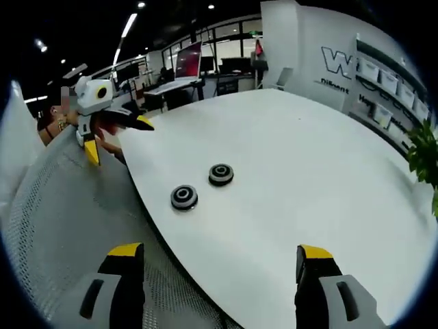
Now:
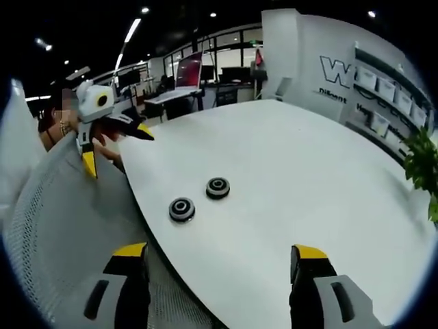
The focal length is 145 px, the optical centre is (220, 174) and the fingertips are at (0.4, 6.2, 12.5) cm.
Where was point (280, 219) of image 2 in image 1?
[284, 208]
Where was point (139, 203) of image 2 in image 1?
[140, 193]
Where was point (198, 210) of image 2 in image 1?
[201, 197]
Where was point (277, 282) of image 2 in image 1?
[281, 274]
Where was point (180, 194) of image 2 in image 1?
[182, 182]
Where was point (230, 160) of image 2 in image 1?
[232, 147]
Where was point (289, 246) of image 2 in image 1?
[295, 245]
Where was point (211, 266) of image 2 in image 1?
[215, 256]
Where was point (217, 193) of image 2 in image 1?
[221, 180]
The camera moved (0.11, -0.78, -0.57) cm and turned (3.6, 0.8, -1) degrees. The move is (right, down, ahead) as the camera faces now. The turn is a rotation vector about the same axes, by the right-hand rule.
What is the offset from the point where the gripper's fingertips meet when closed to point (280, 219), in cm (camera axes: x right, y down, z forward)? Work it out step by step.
Match in image 1: (284, 208)
Lens distortion: small
Without the rotation = (284, 208) rotated by (-3.6, -0.8, 1) degrees = (282, 219)
Shift in x = 282 − 280 = 2 px, too small to triangulate
Depth by eye ≈ 22.1 cm
Right of the camera ≈ 10.1 cm
Down from the camera ≈ 7.7 cm
From the fingertips = (right, down, depth) − fingertips = (10.1, 7.7, 22.1) − (0.4, 6.2, 12.5) = (9.7, 1.5, 9.6) cm
Between the fingers? no
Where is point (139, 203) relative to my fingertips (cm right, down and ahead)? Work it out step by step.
Match in image 1: (140, 193)
Lens distortion: too large to triangulate
Depth by eye ≈ 24.7 cm
Right of the camera ≈ -15.8 cm
Down from the camera ≈ 5.8 cm
From the fingertips = (right, down, depth) − fingertips = (-15.8, 5.8, 24.7) − (0.4, 6.2, 12.5) = (-16.2, -0.4, 12.2) cm
Between the fingers? no
